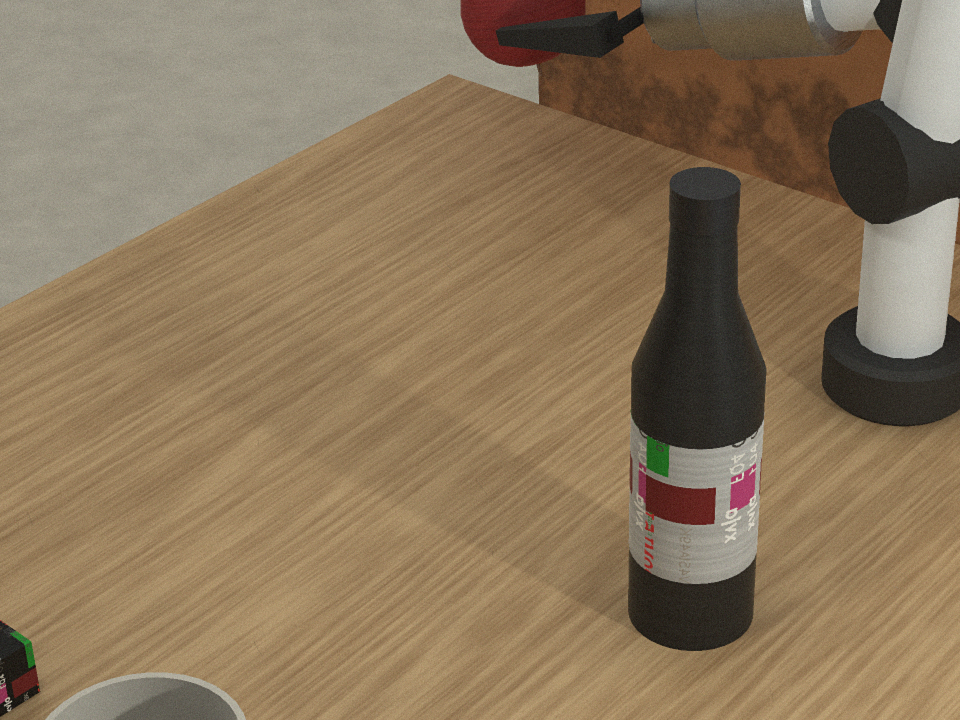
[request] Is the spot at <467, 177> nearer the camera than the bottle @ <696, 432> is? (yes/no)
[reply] no
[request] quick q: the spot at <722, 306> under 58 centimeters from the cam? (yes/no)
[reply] no
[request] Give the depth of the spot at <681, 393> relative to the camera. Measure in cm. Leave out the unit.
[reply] 93.4
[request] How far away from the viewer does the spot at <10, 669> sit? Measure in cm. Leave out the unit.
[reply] 97.4
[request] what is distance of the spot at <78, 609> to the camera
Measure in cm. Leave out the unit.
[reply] 104.5
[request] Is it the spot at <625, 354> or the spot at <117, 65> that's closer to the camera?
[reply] spot at <625, 354>
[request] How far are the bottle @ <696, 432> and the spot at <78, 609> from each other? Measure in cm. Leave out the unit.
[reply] 32.1
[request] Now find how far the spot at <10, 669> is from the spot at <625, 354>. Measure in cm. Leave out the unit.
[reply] 41.5
